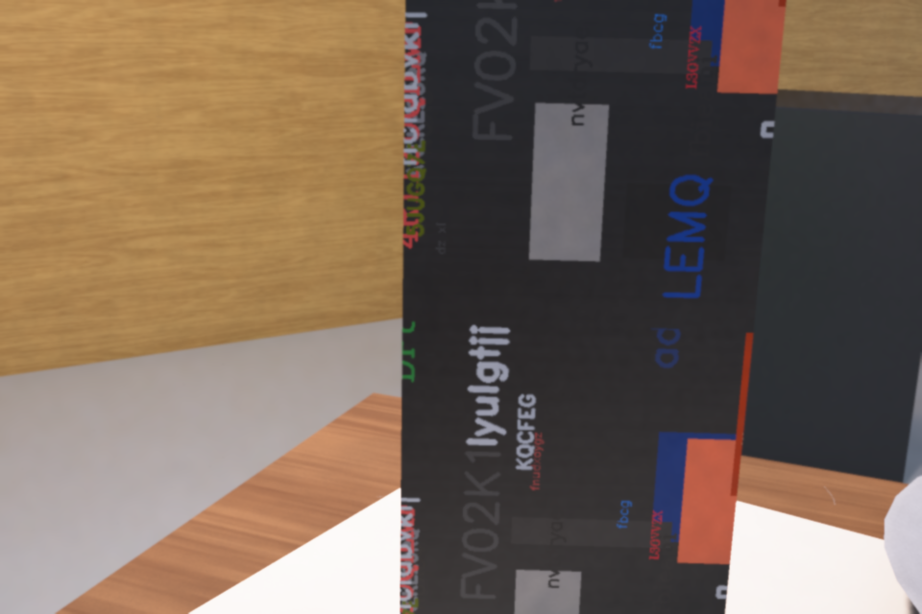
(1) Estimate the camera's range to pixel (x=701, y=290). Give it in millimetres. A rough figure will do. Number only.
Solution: 217
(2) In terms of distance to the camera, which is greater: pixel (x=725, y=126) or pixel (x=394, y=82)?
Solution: pixel (x=394, y=82)
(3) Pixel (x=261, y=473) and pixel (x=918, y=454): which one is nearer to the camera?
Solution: pixel (x=261, y=473)
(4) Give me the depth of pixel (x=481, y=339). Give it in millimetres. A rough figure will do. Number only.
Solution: 220
